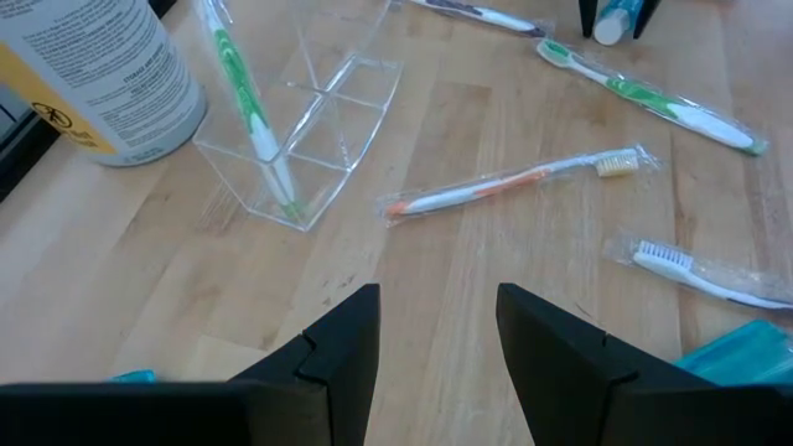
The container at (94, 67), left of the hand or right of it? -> Left
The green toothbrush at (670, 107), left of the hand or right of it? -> Right
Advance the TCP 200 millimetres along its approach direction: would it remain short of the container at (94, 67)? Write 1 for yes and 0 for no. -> 0
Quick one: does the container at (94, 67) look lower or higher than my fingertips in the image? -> Higher
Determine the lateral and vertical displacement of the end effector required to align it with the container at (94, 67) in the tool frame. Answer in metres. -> Left 0.200 metres, up 0.064 metres
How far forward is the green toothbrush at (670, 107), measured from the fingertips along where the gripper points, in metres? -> 0.223 metres
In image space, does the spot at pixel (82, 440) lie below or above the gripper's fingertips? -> Below
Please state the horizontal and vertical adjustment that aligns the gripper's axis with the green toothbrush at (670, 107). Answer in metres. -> Right 0.198 metres, up 0.038 metres
